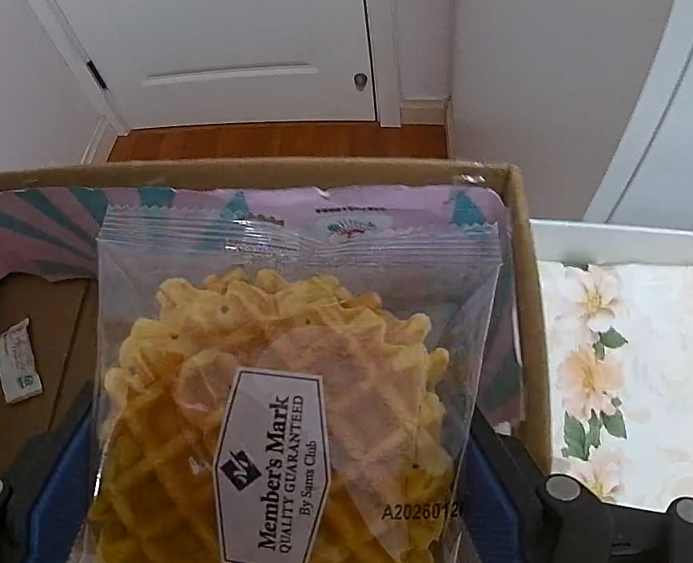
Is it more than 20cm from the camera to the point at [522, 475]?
no
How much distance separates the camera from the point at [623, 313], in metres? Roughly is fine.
About 0.24m from the camera.
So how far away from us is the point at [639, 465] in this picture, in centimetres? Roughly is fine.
Approximately 20cm.
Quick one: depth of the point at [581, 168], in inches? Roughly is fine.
About 11in from the camera.
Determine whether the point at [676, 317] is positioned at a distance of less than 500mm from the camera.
yes
